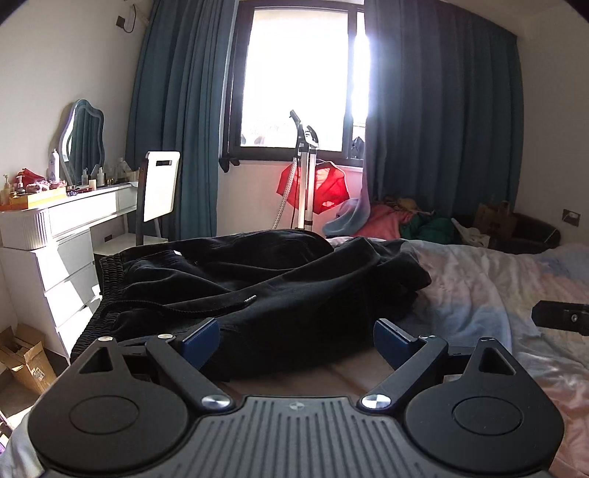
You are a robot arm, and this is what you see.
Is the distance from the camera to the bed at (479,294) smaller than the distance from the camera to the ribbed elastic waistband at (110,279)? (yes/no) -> no
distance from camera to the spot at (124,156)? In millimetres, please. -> about 1723 millimetres
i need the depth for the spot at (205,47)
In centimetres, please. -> about 148.7 centimetres
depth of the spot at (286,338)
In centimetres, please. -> about 34.9 centimetres
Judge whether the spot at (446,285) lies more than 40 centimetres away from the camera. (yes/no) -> yes
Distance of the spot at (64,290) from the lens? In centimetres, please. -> about 86.6 centimetres
